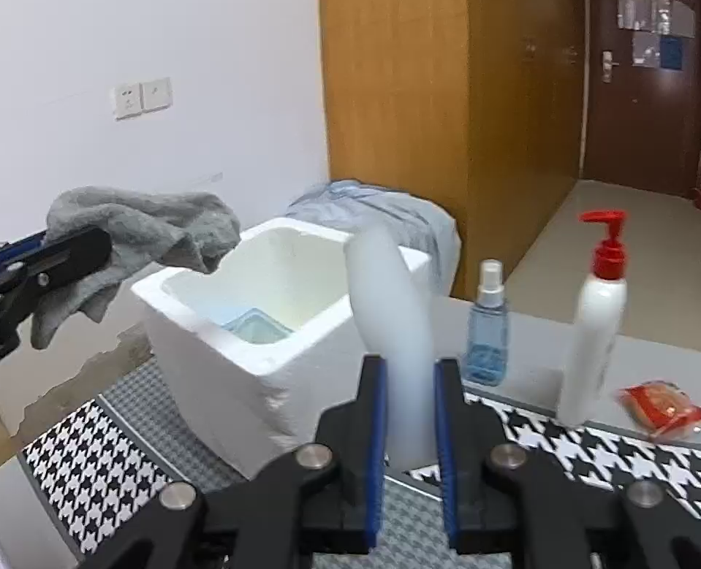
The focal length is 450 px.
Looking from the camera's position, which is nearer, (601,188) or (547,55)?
(547,55)

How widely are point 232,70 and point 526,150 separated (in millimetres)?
1384

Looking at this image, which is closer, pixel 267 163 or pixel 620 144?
pixel 267 163

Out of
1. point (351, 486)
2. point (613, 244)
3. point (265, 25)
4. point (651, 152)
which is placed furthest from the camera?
point (651, 152)

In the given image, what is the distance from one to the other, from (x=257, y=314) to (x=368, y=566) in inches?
9.86

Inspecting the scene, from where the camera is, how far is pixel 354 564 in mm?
280

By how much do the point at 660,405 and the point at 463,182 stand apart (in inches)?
46.86

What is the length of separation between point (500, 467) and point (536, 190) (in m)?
2.386

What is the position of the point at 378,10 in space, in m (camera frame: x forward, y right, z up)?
(1.315, 0.070, 0.925)

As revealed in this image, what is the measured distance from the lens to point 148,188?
114.8 cm

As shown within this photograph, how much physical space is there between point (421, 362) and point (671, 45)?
12.473 feet

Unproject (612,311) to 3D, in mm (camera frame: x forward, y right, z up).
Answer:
(304, 201, -24)

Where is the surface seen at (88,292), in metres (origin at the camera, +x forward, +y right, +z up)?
(0.169, -0.113, -0.005)

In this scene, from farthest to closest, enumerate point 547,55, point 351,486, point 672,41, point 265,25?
point 672,41 → point 547,55 → point 265,25 → point 351,486

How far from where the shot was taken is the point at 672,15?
228.5cm

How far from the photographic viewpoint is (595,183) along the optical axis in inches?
127.64

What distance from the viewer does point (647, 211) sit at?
2.681 metres

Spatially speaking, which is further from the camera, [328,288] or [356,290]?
[328,288]

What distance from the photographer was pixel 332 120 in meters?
1.637

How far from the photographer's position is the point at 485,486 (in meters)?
0.074

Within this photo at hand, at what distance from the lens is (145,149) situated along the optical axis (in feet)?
3.630

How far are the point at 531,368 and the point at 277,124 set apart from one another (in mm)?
1285

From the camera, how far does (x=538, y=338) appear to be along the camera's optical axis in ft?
1.595
